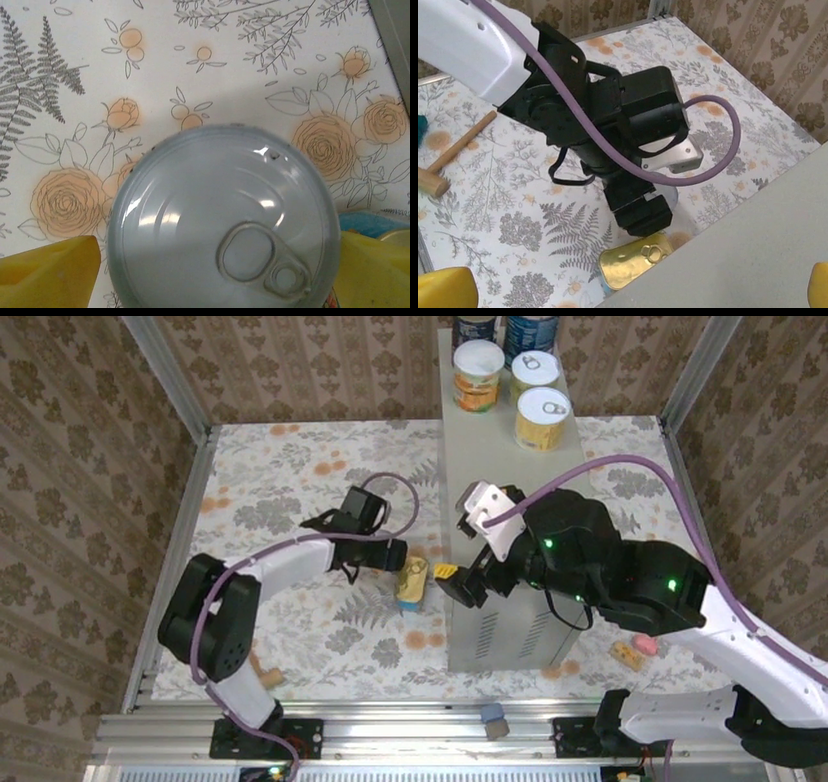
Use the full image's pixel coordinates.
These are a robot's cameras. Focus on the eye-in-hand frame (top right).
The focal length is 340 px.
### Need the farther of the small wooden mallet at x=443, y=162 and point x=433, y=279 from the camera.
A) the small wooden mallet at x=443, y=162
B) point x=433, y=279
A) the small wooden mallet at x=443, y=162

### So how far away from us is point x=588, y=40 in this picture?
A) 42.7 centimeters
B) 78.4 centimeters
B) 78.4 centimeters

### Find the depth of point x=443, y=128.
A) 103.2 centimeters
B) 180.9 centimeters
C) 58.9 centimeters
C) 58.9 centimeters

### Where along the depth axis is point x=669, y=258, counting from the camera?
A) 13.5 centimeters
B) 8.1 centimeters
A) 13.5 centimeters

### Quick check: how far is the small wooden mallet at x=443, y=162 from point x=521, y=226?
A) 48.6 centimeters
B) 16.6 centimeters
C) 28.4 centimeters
B) 16.6 centimeters

